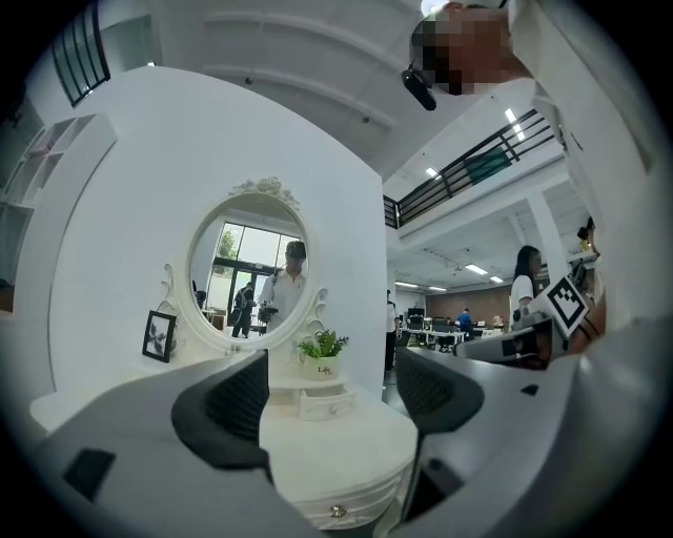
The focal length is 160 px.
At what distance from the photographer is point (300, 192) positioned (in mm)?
739

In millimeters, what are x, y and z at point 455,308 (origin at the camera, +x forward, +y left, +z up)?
(4439, -4037, -1291)

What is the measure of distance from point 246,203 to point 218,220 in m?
0.143

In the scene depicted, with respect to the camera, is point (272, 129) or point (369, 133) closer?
point (272, 129)

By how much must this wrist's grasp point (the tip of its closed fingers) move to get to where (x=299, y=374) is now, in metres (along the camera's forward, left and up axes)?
(0.381, 0.133, -0.317)

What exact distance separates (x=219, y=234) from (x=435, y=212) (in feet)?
10.333

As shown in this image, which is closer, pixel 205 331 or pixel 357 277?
pixel 205 331

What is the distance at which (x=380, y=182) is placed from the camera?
3.499 feet

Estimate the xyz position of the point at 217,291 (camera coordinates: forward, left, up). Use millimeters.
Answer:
(514, 444, -82)

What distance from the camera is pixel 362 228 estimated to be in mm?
870

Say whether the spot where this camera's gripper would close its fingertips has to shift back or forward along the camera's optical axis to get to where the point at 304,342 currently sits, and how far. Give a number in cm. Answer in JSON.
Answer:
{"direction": "forward", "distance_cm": 45.4}

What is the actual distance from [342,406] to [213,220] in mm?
815

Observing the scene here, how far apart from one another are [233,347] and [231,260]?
1.089ft

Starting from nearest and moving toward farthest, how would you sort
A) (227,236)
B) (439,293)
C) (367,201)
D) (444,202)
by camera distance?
(227,236), (367,201), (444,202), (439,293)

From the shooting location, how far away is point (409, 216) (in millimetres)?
3268

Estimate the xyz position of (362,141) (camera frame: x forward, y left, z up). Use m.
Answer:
(3.872, -0.812, 3.807)

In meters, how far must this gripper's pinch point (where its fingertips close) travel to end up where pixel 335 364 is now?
0.468

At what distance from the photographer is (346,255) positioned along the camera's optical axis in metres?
0.779

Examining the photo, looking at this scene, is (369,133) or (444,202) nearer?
(444,202)

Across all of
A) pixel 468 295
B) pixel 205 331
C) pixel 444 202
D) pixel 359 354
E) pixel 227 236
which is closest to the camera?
pixel 205 331

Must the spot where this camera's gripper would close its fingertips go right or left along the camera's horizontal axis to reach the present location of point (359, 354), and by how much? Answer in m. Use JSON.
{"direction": "right", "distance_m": 0.107}

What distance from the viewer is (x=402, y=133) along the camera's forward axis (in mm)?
3293

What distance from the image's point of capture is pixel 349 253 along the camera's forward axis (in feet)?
2.598

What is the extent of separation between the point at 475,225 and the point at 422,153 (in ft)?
8.769

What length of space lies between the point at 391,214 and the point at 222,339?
386.9 centimetres

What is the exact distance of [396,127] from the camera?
3300mm

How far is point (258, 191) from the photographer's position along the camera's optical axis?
23.63 inches
